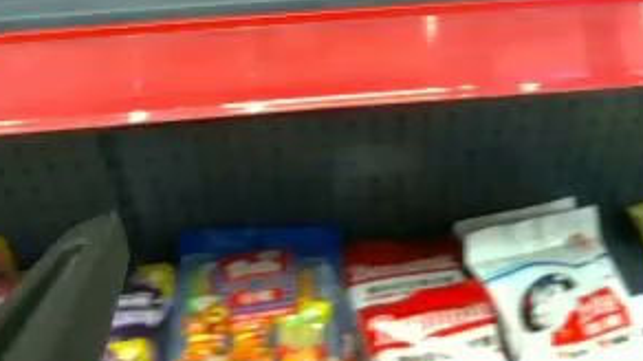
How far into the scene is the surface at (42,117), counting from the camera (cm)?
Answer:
approximately 31.2 cm
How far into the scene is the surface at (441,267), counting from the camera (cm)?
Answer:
approximately 70.6 cm
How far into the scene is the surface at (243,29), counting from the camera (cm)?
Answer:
approximately 30.6 cm
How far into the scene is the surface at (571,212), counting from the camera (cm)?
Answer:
approximately 71.7 cm
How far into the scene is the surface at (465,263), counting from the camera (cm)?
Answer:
approximately 69.0 cm
